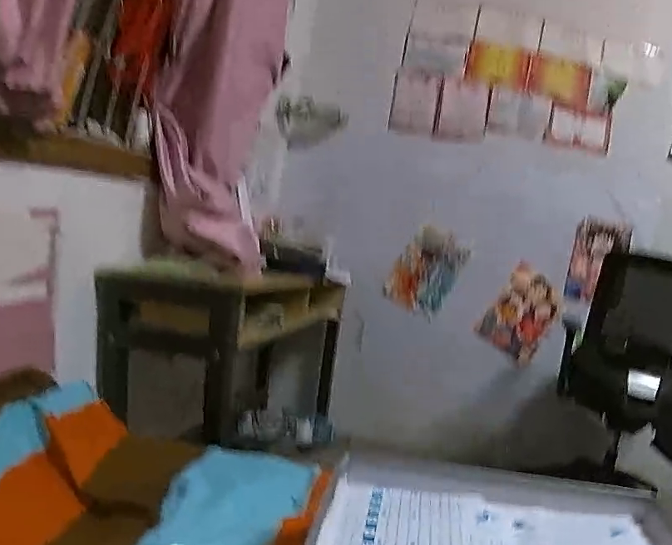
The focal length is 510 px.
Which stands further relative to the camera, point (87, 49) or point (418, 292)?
point (418, 292)

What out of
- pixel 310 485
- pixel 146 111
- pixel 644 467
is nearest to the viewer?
pixel 310 485

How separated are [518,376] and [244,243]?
1.387 metres

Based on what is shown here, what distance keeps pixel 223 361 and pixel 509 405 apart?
1475 millimetres

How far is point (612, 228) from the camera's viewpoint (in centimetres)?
201.1

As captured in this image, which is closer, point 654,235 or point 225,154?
point 225,154

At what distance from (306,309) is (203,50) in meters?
0.887

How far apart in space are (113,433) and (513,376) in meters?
1.756

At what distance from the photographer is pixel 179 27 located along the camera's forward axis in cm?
128.1

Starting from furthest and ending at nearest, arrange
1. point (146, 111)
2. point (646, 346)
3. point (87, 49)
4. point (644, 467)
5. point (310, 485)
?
1. point (644, 467)
2. point (646, 346)
3. point (146, 111)
4. point (87, 49)
5. point (310, 485)

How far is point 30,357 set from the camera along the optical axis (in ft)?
3.101

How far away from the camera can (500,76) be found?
2.129 meters

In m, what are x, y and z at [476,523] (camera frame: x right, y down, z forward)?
(0.131, 0.238, 0.433)

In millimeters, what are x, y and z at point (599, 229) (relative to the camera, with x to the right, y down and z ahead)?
(1115, -235, 2025)

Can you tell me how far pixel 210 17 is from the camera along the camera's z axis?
52.15 inches

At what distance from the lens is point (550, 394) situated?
2065 mm

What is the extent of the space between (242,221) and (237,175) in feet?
0.813

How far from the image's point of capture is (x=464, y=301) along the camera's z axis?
2.158 meters

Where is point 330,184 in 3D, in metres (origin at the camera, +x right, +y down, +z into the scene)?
(-0.032, -0.400, 2.291)

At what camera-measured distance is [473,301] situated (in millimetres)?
2149

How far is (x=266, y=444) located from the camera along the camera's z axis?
1996 millimetres

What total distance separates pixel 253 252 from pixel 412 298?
40.47 inches
